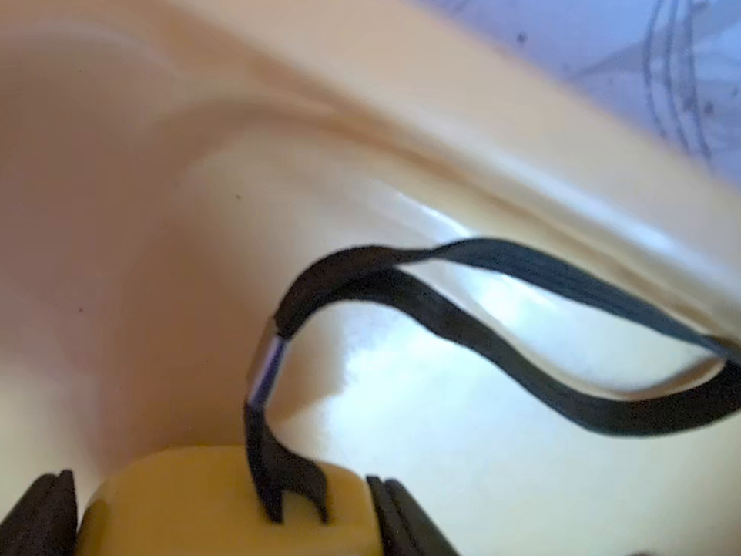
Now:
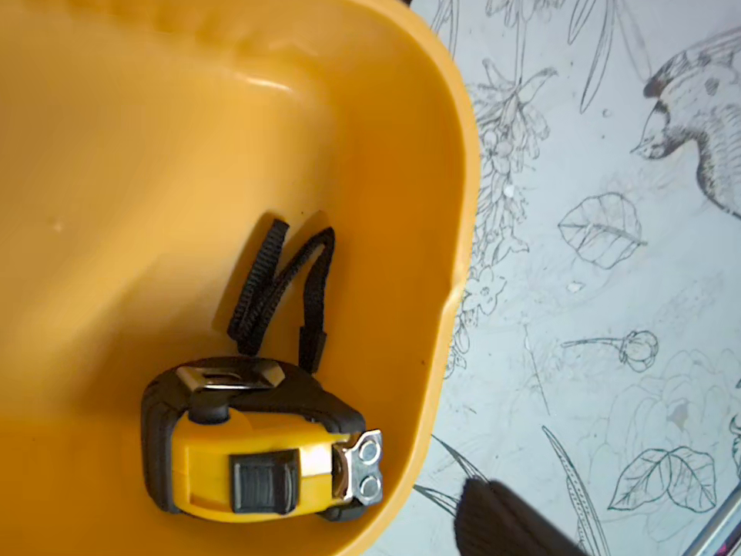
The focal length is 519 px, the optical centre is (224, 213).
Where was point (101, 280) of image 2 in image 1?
out of view
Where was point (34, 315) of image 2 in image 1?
out of view
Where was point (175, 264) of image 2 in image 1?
out of view
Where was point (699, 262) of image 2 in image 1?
out of view
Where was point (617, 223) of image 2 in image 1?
out of view
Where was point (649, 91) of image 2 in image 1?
out of view
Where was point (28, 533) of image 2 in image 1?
out of view
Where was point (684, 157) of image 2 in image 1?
out of view
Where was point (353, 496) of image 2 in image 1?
out of view
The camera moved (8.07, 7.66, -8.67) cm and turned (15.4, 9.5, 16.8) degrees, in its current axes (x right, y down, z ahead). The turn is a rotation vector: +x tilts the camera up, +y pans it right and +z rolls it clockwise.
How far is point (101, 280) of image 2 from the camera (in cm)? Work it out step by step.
Match in image 1: out of view, so can't triangulate
Depth ≈ 19.2 cm
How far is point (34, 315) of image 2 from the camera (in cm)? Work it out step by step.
Match in image 1: out of view, so can't triangulate
Depth ≈ 18.8 cm
